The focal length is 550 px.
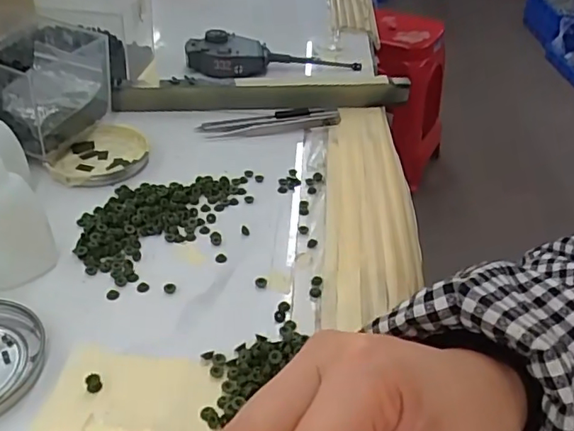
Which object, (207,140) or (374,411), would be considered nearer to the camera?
(374,411)

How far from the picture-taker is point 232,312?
0.325m

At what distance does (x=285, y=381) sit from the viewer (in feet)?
0.601

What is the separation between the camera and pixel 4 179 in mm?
308

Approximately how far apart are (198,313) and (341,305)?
0.085m

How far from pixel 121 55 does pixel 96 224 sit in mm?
244

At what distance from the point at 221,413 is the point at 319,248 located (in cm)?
13.8

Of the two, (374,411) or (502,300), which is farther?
(502,300)

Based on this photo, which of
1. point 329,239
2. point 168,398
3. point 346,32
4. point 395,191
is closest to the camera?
point 168,398

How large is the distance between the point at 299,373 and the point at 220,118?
0.367m

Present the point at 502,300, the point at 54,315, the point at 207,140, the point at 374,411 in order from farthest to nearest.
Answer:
the point at 207,140 → the point at 54,315 → the point at 502,300 → the point at 374,411

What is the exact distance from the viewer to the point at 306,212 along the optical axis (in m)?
0.405

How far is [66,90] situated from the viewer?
46.2cm

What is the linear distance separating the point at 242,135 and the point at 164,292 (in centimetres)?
19.9

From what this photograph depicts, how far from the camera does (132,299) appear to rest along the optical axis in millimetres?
330

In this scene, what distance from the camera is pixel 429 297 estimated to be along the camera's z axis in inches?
9.14

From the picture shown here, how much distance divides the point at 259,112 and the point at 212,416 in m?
0.324

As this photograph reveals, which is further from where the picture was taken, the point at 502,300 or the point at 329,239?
the point at 329,239

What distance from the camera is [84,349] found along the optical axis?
29.4 cm

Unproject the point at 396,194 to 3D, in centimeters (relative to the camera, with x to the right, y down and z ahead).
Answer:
(8.4, -1.6, 42.3)

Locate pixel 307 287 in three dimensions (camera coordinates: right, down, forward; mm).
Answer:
(13, 45, 344)

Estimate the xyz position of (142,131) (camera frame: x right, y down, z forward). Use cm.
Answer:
(-12.5, -7.3, 48.0)

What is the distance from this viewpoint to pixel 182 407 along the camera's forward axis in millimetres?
274
